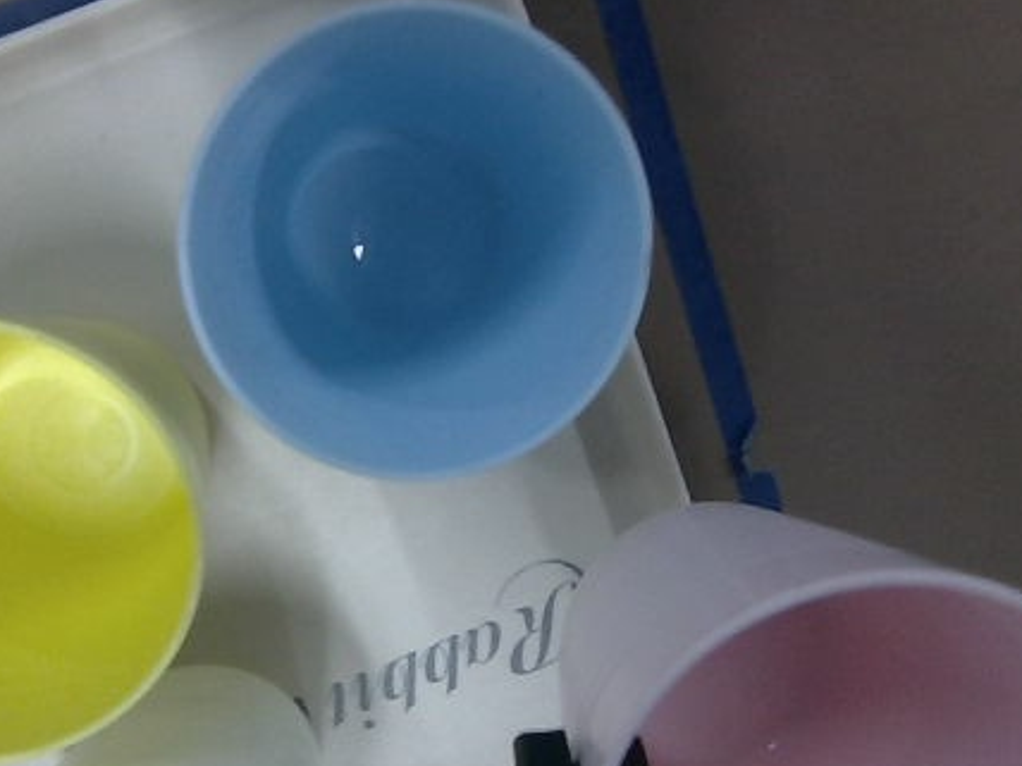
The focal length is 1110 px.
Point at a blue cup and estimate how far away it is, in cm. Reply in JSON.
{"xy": [414, 246], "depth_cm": 25.2}
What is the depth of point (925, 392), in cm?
28.5
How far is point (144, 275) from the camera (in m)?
0.250
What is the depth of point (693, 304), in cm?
27.1
